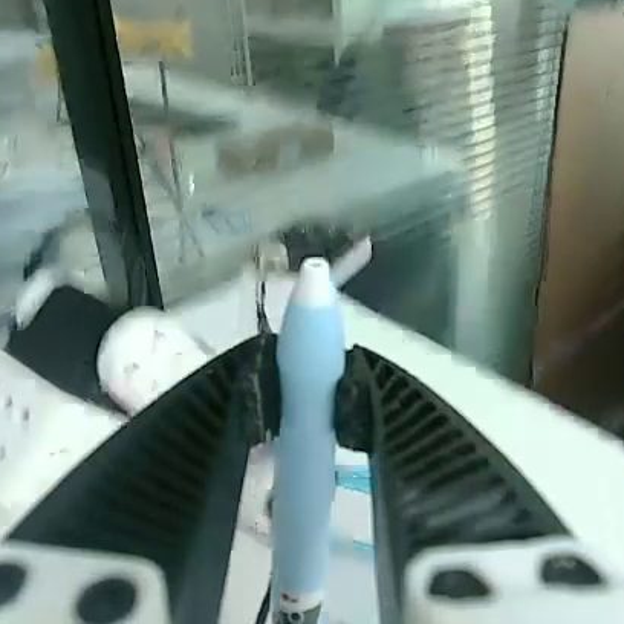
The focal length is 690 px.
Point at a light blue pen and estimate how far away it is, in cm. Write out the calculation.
Location: (302, 425)
Opposite edges: (277, 439), (335, 441)
Size in pixels = √((335 - 277)² + (441 - 439)²) = 58 px
True size ≈ 1.1 cm
Distance = focal length × true size / size in pixels = 690 × 1.1 / 58 = 13.1 cm
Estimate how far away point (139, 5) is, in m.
0.737
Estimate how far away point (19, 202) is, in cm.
72.0
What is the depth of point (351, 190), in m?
1.043
